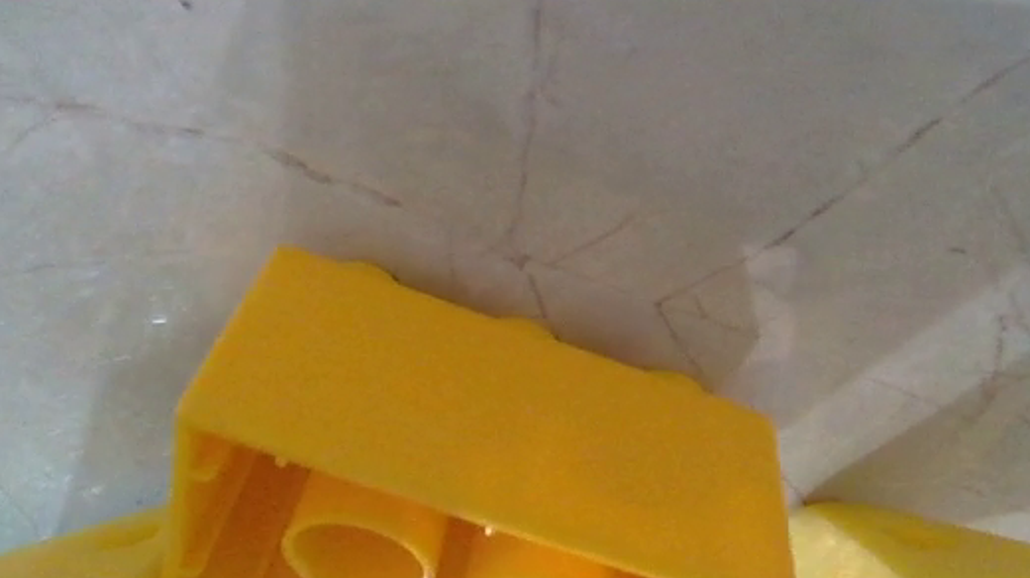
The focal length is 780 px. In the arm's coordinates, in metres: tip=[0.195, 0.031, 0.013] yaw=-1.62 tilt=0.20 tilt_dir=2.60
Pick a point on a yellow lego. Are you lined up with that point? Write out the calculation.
Yellow lego: at (440, 497)
Going straight down, the gripper lands at: (522, 536)
Offset right in the picture ≈ -0.005 m
Offset up in the picture ≈ 0.033 m
Picture right, in the arm's axes = (cos(yaw), sin(yaw)) = (cos(-1.62), sin(-1.62)) = (-0.049, -0.999)
Picture up, in the arm's axes = (-sin(yaw), cos(yaw)) = (0.999, -0.049)
Move = offset right · picture right + offset up · picture up = -0.005 · (-0.049, -0.999) + 0.033 · (0.999, -0.049) = (0.033, 0.003) m
Target = tip + move = (0.195, 0.031) + (0.033, 0.003) = (0.228, 0.034) m
Distance to move = √(0.033² + 0.003²) = 0.033 m
Lined up (within 0.02 m)? 0.033 ≥ 0.02, so no
